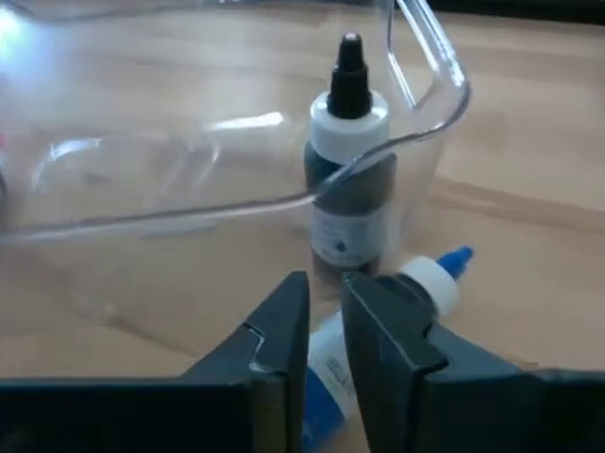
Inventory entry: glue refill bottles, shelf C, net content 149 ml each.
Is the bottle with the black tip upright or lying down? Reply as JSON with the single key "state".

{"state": "upright"}

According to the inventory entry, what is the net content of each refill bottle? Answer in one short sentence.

Each refill bottle has a net content of 149 ml.

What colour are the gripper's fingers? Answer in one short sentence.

The gripper's fingers are black or dark grey.

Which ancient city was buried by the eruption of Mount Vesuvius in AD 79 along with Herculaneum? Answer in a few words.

Pompeii

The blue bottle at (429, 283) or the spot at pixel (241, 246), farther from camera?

The spot at pixel (241, 246) sits farther back.

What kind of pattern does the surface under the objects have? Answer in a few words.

Light wood grain

